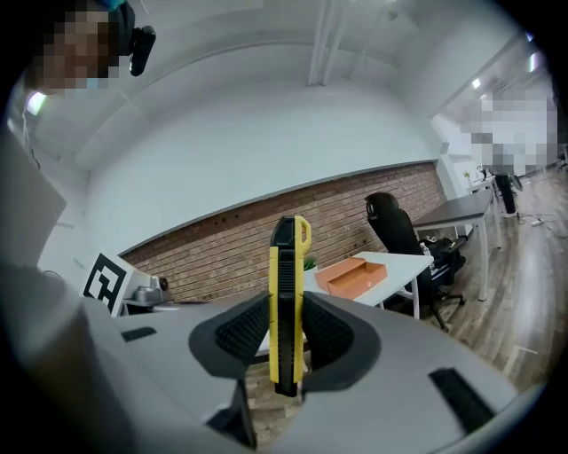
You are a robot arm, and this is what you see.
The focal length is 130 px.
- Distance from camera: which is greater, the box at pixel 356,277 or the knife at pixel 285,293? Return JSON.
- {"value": "box"}
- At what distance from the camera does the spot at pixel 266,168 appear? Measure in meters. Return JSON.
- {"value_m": 1.05}
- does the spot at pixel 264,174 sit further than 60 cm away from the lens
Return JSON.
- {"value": true}
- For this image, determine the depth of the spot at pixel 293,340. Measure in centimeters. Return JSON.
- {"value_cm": 10}
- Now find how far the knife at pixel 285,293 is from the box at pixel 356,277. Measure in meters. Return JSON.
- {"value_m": 0.64}
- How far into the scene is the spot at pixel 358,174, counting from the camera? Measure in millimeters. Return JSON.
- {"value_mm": 1256}
